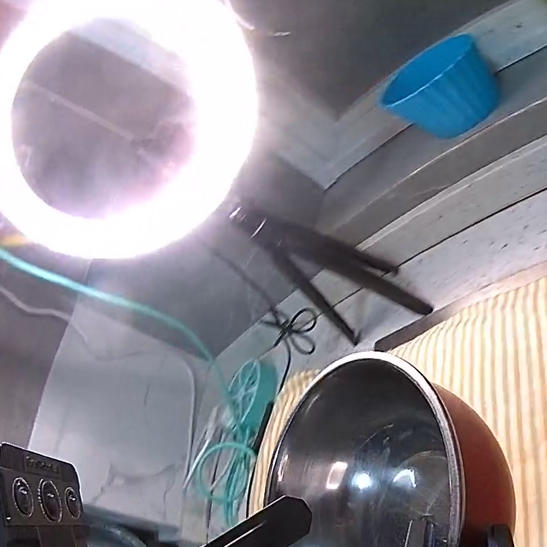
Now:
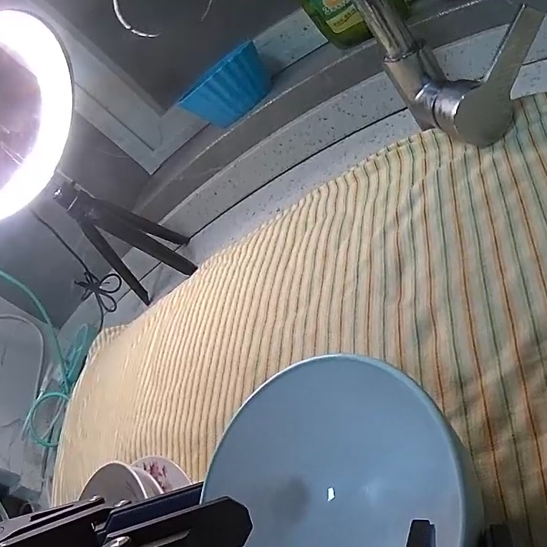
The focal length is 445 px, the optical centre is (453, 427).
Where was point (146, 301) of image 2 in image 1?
[352, 341]
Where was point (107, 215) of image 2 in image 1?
[302, 241]
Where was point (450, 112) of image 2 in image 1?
out of view
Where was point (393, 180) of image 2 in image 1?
out of view
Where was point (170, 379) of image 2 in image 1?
hidden
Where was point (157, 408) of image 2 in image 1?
hidden
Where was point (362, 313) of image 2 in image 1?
out of view
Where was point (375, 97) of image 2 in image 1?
out of view
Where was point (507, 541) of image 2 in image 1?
on the gripper
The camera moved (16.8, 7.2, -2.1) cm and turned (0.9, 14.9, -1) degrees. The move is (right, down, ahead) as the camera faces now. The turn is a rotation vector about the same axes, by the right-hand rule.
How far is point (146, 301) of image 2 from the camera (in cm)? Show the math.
In image 1: (352, 341)
Lens distortion: too large to triangulate
Depth by eye ≈ 46.1 cm
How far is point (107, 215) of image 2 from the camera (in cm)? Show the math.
In image 1: (302, 241)
Lens distortion: too large to triangulate
Depth by eye ≈ 33.2 cm
